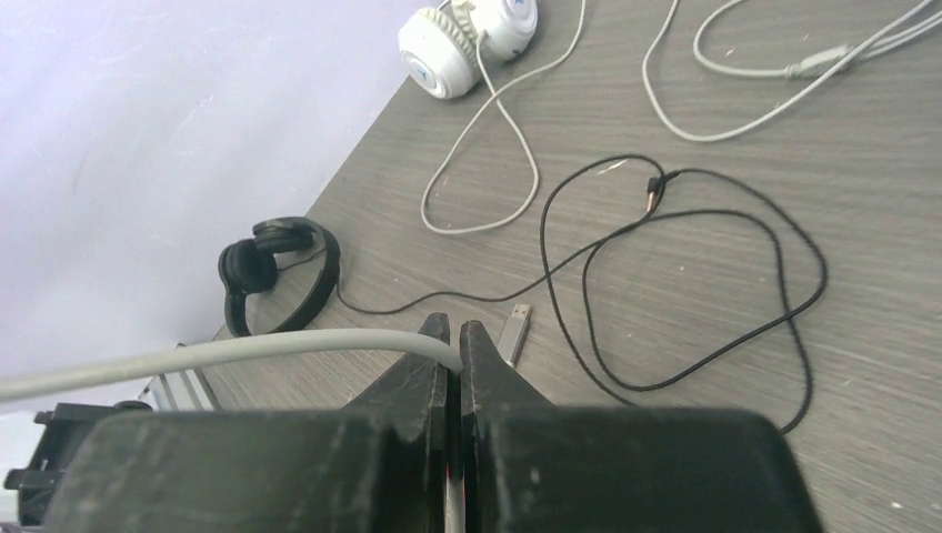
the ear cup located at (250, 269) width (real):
0.06 m
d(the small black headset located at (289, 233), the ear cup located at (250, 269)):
0.07 m
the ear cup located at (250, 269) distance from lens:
0.58 m
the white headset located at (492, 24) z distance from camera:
0.50 m
